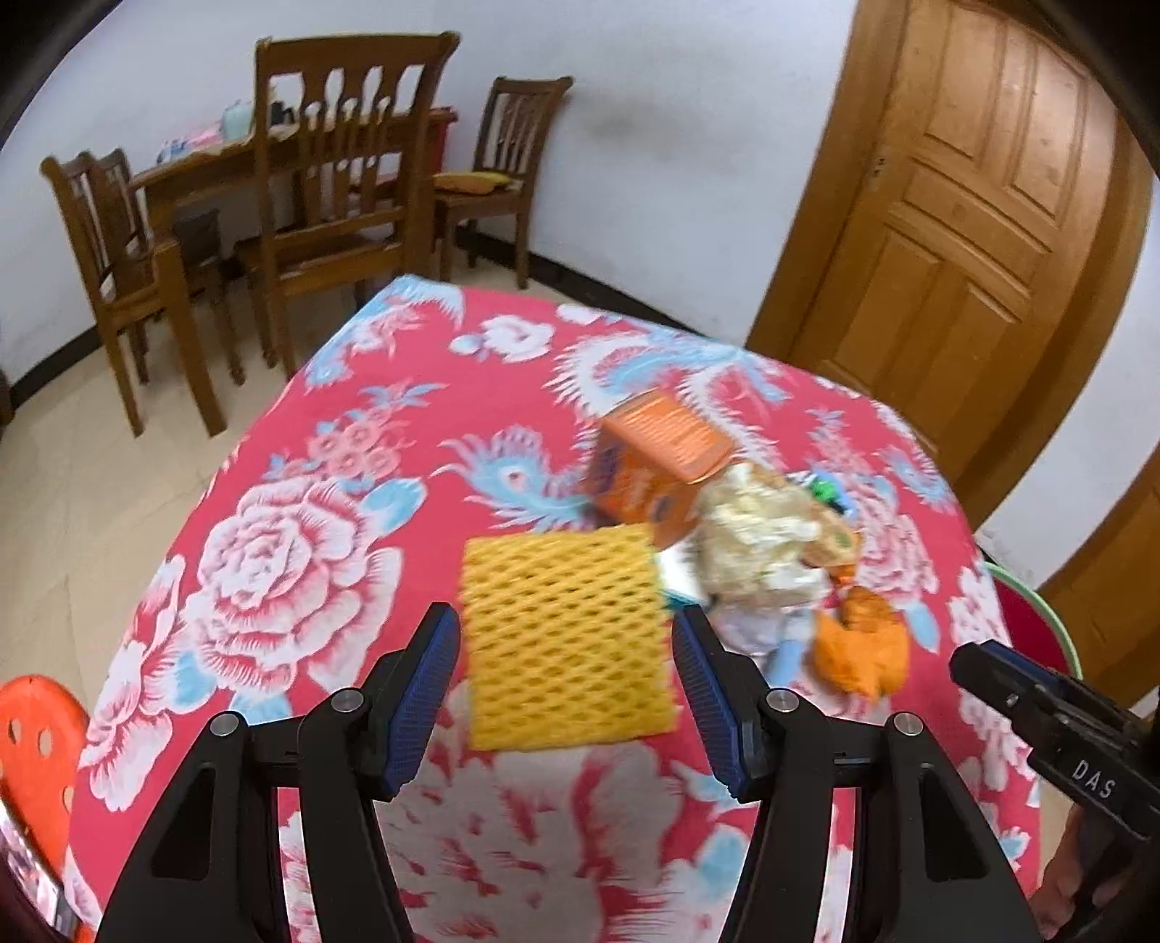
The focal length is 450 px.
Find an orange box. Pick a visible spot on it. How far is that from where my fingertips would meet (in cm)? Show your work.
Where the fingertips would meet: at (569, 613), depth ≈ 13.1 cm
Orange box: at (654, 453), depth ≈ 17.0 cm
Forward = object depth - fingertip depth = 17.0 - 13.1 = 3.9 cm
Right of the fingertips ≈ 3.3 cm
Down from the fingertips ≈ -5.1 cm
Straight-line distance = √(forward² + right² + down²) = √(3.9² + 3.3² + (-5.1)²) = 7.2 cm
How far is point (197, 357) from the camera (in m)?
0.766
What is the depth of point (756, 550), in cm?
15.2
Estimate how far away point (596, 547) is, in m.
0.173
